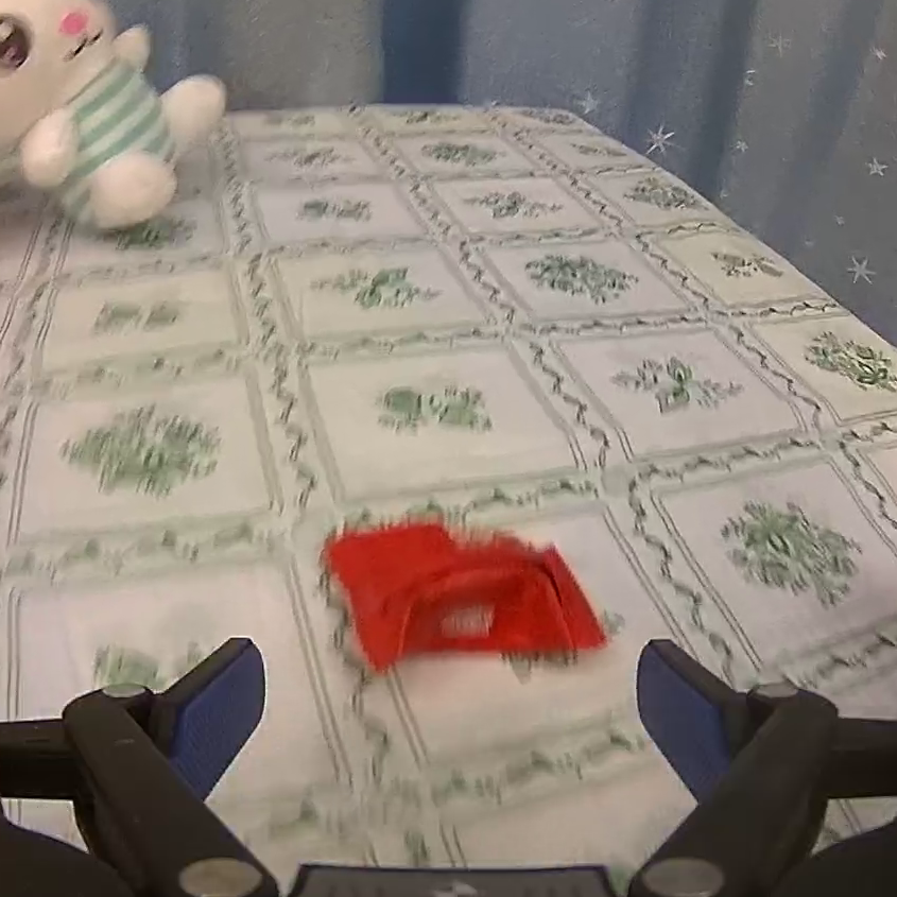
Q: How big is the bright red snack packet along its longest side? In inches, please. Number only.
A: 2.6
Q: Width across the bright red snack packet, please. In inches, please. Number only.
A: 1.3
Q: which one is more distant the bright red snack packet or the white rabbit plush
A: white rabbit plush
